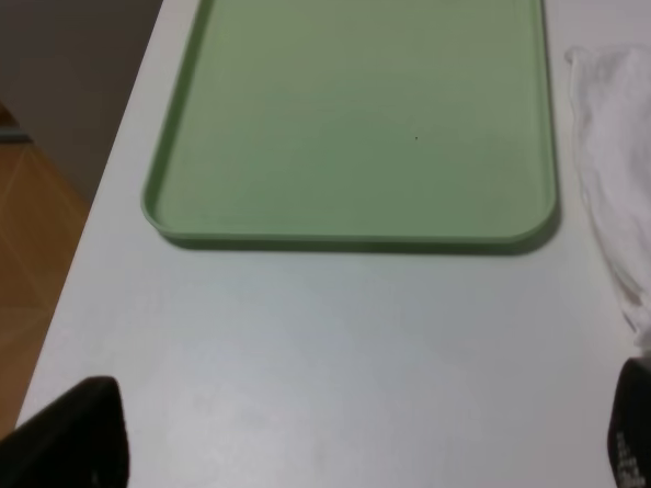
Report the depth value at the tray at (357, 110).
Answer: ~44.9 centimetres
Report the depth value at the spot at pixel (567, 437).
Answer: ~32.1 centimetres
Estimate how far from the lens the spot at pixel (377, 79) is.
Answer: ~46.0 centimetres
